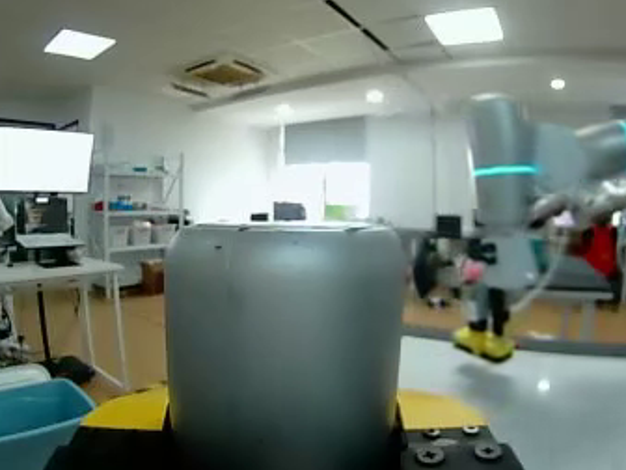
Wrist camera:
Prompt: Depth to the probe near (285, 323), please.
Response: 0.07 meters

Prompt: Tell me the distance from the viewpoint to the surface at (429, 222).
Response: 5.23 meters

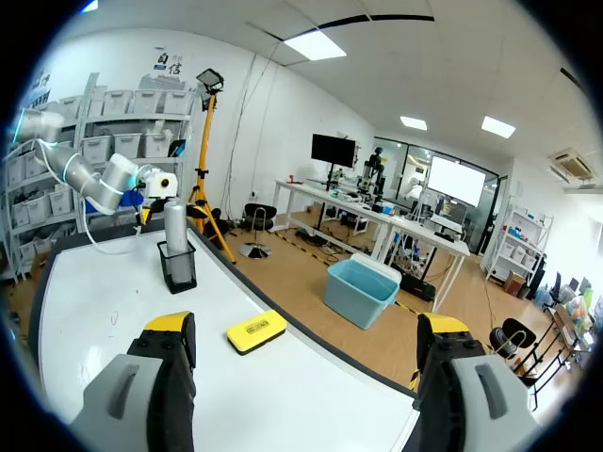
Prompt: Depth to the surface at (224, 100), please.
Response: 2.06 meters

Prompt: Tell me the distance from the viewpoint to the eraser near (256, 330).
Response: 0.31 meters

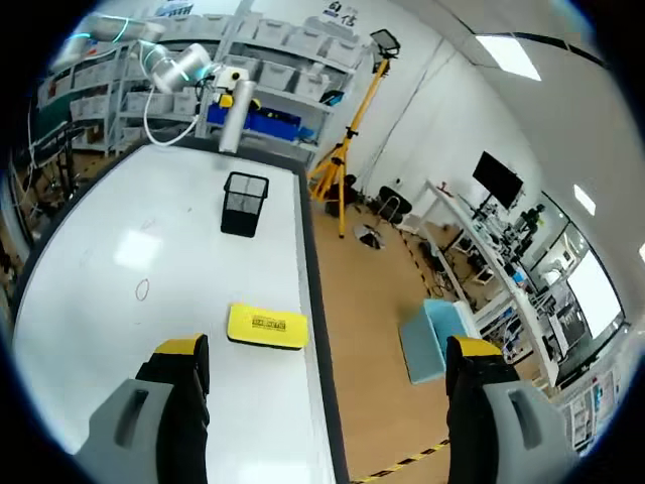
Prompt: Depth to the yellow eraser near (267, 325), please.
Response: 0.26 meters

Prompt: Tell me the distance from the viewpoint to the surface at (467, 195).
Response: 3.08 meters

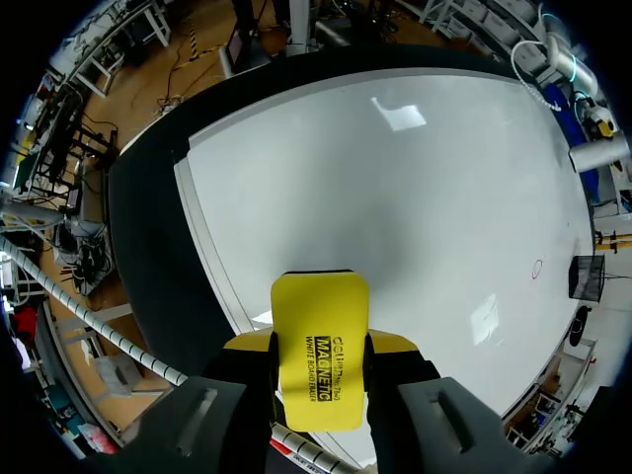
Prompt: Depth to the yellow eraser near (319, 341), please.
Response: 0.09 meters

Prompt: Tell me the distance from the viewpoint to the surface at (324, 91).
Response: 0.17 meters

